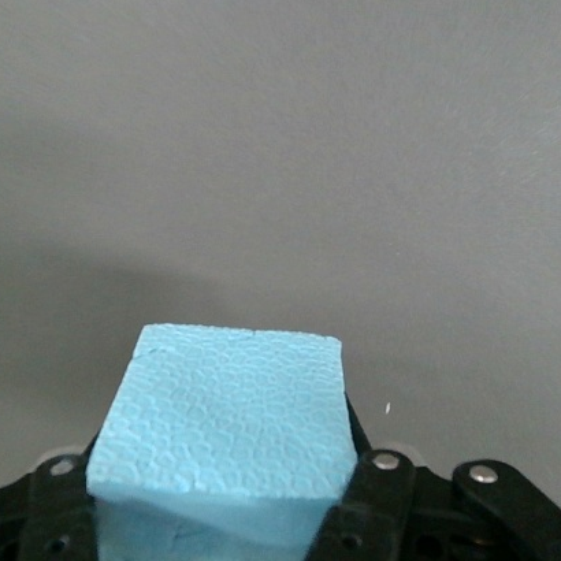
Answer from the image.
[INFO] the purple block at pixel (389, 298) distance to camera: not in this picture
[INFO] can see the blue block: yes
